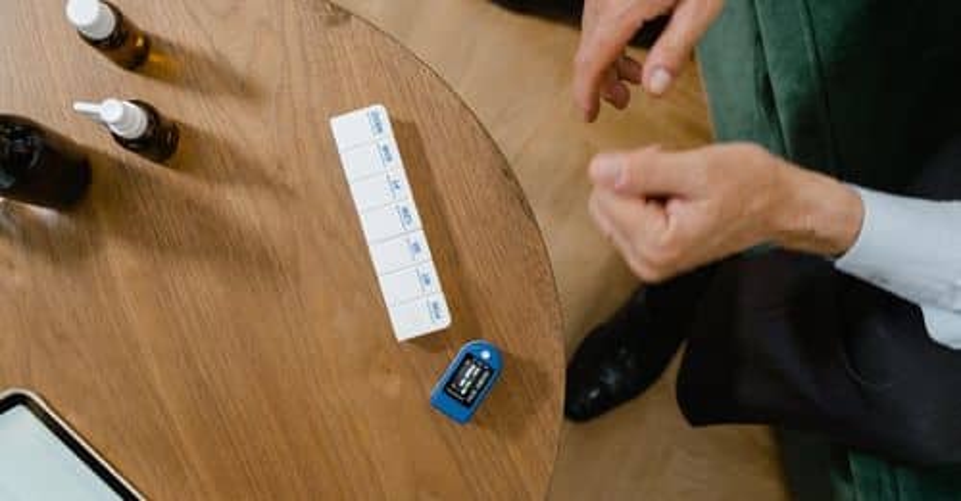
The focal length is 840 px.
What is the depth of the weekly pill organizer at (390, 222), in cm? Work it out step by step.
Endpoints: (355, 109), (425, 335)
Actual span ≈ 24.3 cm
Span in the image = √((425 − 355)² + (335 − 109)²) = 237 px
Depth = focal length × actual span ÷ span in the image = 840 × 24.3 ÷ 237 = 86.1 cm
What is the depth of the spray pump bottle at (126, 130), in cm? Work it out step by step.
Endpoints: (83, 101), (164, 162)
Actual span ≈ 10.1 cm
Span in the image = √((164 − 83)² + (162 − 101)²) = 101 px
Depth = focal length × actual span ÷ span in the image = 840 × 10.1 ÷ 101 = 84.0 cm
